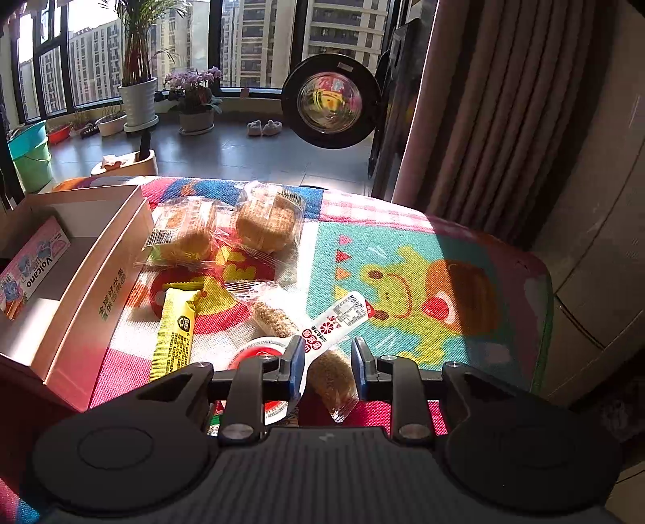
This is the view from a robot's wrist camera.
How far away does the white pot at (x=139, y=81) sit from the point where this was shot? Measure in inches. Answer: 64.5 in
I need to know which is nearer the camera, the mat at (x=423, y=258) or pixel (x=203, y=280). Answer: Pixel (x=203, y=280)
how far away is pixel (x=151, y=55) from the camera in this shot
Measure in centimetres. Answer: 162.8 cm
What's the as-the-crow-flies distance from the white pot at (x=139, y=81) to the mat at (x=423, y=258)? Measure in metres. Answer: 2.525 m
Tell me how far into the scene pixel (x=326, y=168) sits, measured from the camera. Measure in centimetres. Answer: 162.6 cm
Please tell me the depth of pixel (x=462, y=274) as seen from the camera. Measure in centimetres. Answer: 28.6 cm
